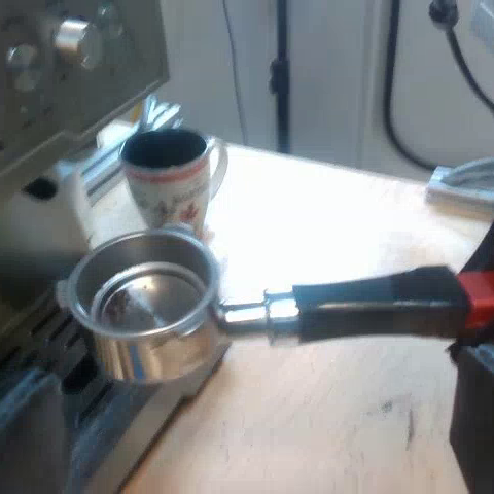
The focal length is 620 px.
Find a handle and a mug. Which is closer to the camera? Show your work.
Handle: pixel (378, 304), depth ≈ 29.2 cm
Mug: pixel (169, 178), depth ≈ 54.1 cm
Comparison: 29.2 < 54.1
Closer to the camera: handle
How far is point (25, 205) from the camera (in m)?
0.443
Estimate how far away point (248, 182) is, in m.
0.696
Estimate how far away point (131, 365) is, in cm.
30.9
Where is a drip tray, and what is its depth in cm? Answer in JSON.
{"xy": [87, 409], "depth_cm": 39.1}
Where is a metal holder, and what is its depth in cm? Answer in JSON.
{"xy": [144, 309], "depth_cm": 32.6}
